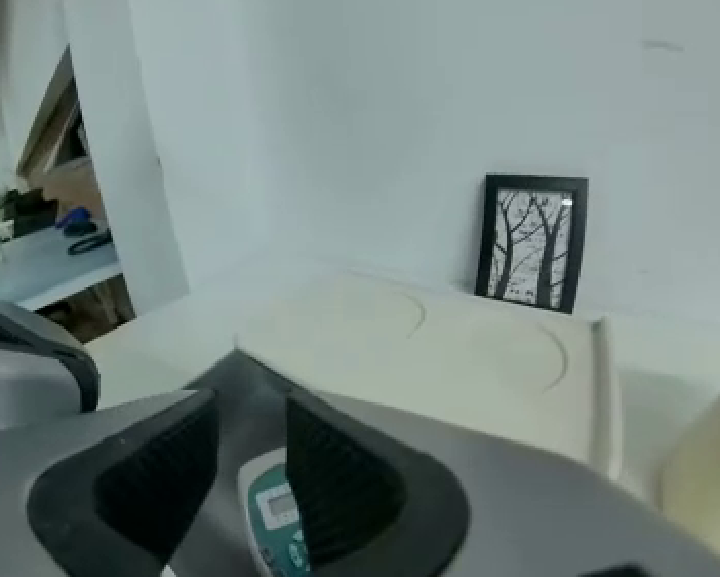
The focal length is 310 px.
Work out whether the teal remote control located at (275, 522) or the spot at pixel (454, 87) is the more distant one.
The spot at pixel (454, 87)

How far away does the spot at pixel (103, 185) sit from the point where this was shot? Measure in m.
0.521 meters

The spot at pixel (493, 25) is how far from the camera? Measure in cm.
28.3 centimeters

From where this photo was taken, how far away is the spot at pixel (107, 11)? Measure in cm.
26.8 centimeters

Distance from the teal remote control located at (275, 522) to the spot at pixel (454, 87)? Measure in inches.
17.3 inches

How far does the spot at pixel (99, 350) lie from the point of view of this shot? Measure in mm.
305 millimeters

